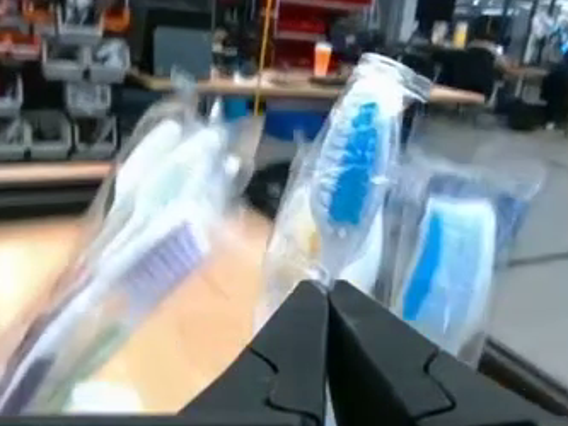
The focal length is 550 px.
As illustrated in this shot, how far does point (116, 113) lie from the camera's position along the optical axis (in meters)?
2.072

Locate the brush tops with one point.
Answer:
(352, 172)

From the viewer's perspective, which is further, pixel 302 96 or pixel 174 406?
pixel 302 96

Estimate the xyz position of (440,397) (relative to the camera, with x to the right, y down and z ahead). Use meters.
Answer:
(0.018, 0.021, 0.062)

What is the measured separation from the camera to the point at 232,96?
7.181ft

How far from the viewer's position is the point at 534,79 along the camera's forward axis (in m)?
5.575

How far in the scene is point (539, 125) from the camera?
572.0cm

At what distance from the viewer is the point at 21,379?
15.9 cm

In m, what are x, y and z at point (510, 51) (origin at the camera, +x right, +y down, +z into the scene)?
(2.249, -1.603, 5.510)

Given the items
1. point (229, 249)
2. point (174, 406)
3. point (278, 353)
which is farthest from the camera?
point (229, 249)

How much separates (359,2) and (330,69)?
2.227 meters

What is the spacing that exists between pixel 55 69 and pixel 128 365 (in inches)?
70.70

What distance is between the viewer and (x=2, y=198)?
1.680ft

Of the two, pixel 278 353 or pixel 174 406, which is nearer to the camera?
pixel 278 353

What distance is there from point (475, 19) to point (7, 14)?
15.408ft

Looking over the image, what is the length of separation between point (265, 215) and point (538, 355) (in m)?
1.744

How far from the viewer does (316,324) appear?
0.273ft

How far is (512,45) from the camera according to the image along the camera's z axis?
5.494m
